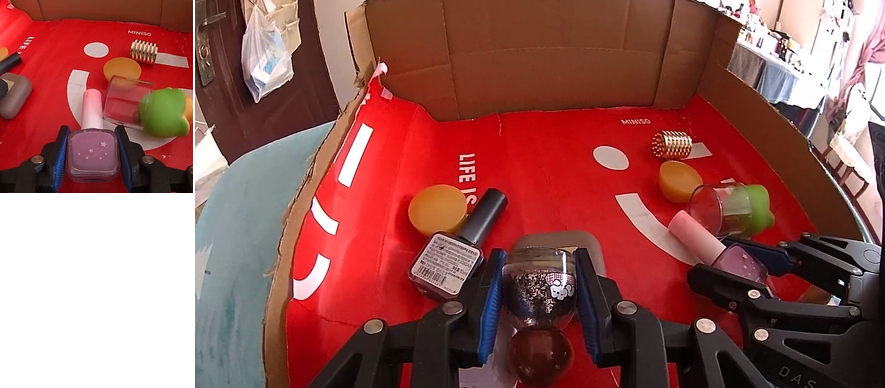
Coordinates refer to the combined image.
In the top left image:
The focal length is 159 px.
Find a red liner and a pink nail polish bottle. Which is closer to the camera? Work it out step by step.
Red liner: pixel (52, 44), depth ~ 21.7 cm
Pink nail polish bottle: pixel (92, 152), depth ~ 9.5 cm
Compare the depths: 9.5 < 21.7
Closer to the camera: pink nail polish bottle
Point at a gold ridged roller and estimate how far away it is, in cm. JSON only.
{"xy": [144, 53], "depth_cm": 16.4}
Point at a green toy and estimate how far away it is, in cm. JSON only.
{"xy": [165, 112], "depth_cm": 9.8}
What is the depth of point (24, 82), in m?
0.150
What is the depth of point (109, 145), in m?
0.098
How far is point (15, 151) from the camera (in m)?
0.124
